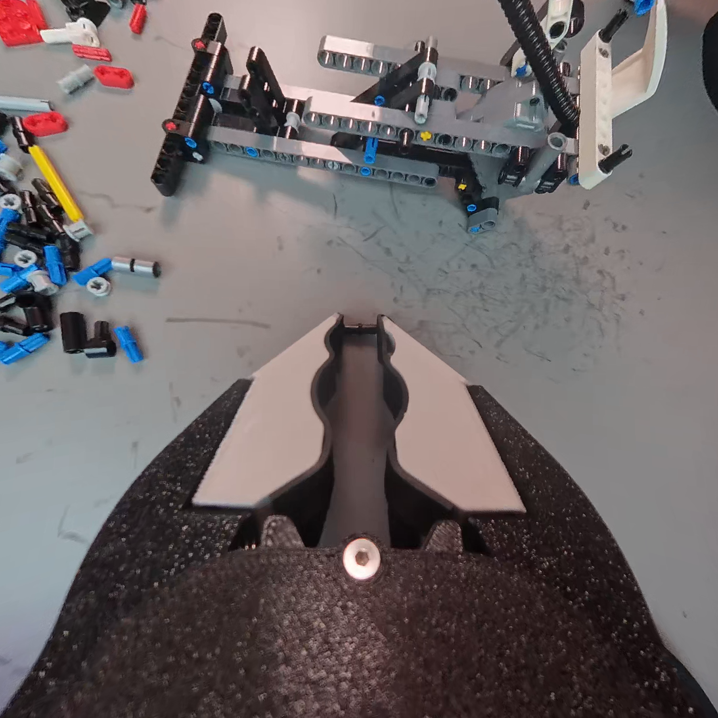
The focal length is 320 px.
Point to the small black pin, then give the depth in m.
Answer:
(360, 325), 0.152 m

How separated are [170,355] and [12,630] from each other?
0.353ft

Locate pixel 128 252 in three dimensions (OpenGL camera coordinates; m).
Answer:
(-0.104, 0.048, -0.144)

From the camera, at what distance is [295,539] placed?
0.191 ft

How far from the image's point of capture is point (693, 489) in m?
0.169

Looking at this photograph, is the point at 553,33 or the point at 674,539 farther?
the point at 674,539

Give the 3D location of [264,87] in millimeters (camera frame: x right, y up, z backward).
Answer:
(-44, 126, -146)

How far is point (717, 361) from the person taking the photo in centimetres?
18.7

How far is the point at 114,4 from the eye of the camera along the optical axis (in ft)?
0.533

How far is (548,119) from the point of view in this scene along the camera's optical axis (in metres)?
0.146

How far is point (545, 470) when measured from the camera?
7.1cm

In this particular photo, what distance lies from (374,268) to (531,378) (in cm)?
10.0

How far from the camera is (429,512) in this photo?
69mm

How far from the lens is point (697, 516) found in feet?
0.546

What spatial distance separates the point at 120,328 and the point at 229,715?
139mm

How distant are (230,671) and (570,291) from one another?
0.689 ft

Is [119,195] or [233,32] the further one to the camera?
[233,32]

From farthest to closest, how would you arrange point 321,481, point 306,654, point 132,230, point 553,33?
point 132,230
point 553,33
point 321,481
point 306,654
